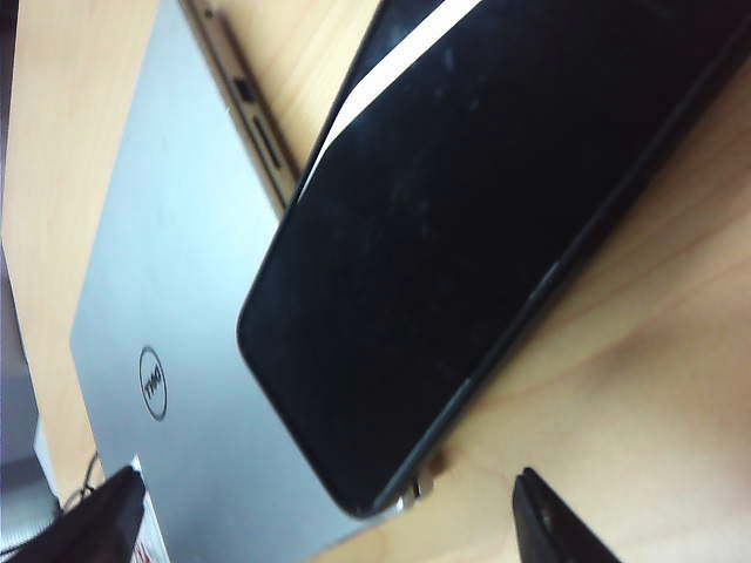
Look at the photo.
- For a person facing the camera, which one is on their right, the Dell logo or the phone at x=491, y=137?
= the Dell logo
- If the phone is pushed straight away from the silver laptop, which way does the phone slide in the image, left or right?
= right
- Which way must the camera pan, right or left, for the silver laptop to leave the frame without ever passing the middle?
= right
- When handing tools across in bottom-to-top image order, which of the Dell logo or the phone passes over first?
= the Dell logo
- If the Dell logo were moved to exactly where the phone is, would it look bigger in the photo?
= yes
